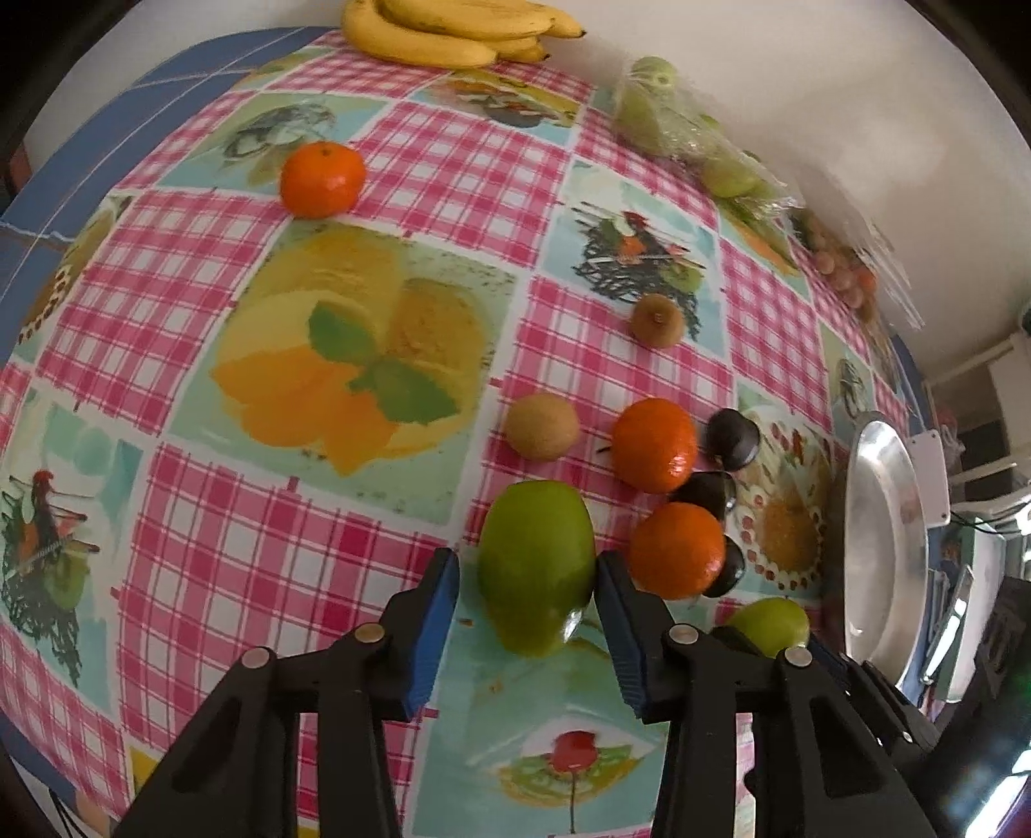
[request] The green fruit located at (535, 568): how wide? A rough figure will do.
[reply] 3 cm.
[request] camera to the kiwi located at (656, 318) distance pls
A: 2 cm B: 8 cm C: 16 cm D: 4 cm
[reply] C
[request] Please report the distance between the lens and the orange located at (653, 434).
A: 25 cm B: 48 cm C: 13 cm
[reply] C
